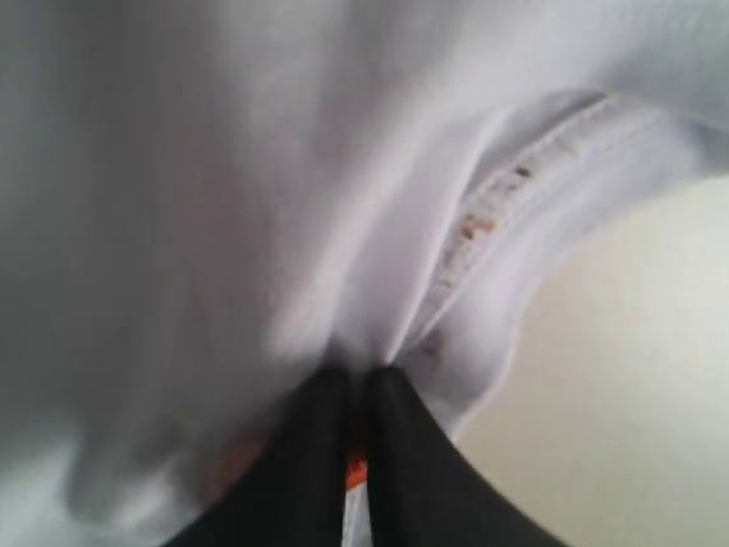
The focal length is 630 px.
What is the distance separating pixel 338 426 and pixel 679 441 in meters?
0.096

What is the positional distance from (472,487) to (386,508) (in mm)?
14

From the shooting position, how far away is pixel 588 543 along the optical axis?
0.528 ft

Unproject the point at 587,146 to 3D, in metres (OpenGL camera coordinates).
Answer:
(0.044, 0.025, -0.124)

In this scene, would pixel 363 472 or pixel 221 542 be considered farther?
pixel 363 472

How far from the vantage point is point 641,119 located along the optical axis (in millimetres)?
126

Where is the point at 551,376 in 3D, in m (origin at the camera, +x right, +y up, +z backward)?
(0.039, -0.021, -0.133)

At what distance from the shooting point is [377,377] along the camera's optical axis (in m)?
0.111

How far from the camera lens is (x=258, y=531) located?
69mm

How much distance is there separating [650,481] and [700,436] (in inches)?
0.62

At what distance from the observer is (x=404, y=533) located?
70mm

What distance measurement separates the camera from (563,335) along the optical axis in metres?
0.130

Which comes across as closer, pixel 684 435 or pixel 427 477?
pixel 427 477

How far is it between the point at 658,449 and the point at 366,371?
77 mm

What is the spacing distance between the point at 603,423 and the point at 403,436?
0.070 m

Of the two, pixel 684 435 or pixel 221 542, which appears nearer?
pixel 221 542

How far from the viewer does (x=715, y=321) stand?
135mm

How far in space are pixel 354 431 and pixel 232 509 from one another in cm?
4.8

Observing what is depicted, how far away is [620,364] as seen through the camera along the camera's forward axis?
0.135 meters

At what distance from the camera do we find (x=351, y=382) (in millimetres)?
121

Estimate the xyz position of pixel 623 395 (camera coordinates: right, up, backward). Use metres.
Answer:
(0.056, -0.026, -0.140)

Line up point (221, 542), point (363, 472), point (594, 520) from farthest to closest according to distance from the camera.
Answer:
point (594, 520), point (363, 472), point (221, 542)

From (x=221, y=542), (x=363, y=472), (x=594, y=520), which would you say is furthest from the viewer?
(x=594, y=520)
